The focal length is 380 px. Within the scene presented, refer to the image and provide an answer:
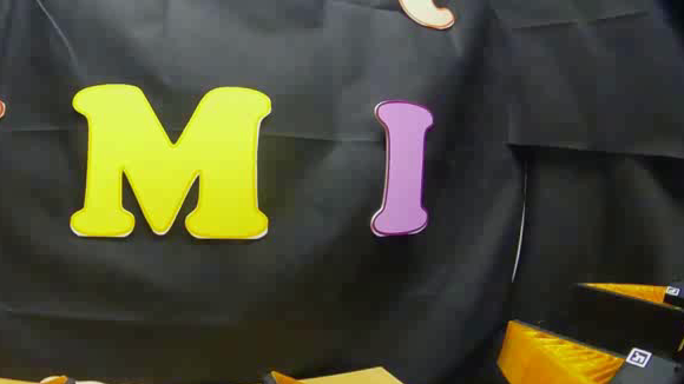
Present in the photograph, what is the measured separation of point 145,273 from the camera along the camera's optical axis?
49.4cm

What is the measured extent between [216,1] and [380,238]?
22.66 inches

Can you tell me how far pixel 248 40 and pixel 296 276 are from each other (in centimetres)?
47.3

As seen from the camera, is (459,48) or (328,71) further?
(459,48)

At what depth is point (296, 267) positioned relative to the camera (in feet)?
1.993

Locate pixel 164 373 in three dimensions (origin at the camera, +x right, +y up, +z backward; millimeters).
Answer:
(-274, -357, -512)

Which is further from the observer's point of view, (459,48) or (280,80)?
(459,48)

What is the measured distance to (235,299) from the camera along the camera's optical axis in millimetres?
559

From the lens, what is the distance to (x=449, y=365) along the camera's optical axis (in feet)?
2.599

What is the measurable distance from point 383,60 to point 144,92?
475 mm

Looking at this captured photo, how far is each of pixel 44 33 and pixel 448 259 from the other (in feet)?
3.040

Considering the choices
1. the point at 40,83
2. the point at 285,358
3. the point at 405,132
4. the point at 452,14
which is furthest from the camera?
the point at 452,14

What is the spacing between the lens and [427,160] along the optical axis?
753 millimetres

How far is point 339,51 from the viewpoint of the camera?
2.265ft

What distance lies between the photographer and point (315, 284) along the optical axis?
2.053ft

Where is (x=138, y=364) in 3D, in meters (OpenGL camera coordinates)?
(-0.312, -0.332, -0.490)

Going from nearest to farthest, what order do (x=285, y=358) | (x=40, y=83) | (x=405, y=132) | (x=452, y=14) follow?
(x=40, y=83) → (x=285, y=358) → (x=405, y=132) → (x=452, y=14)

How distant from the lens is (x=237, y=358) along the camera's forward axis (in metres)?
0.572

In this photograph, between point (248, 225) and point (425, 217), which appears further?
point (425, 217)

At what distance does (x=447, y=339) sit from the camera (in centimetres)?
78.3

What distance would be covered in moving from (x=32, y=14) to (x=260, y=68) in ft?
1.452

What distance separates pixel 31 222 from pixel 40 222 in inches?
0.65

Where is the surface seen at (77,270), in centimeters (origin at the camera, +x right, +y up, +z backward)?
(-38.8, -13.5, -44.4)
